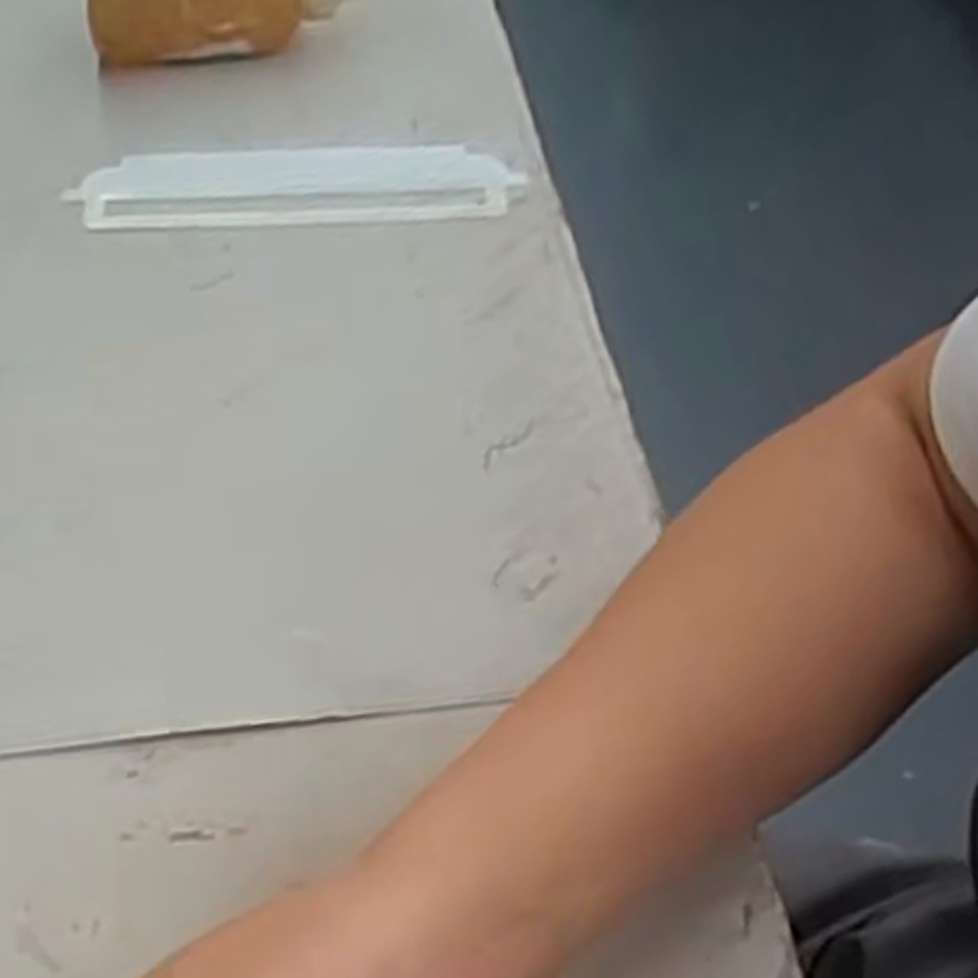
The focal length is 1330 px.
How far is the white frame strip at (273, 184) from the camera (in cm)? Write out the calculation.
Edge pixels: (71, 196), (527, 178)
True size ~ 20.0 cm
Size in the image = sqrt((527 - 71)**2 + (196 - 178)**2) = 456 px
Depth = focal length * true size / size in the image = 1330 * 20.0 / 456 = 58.3 cm
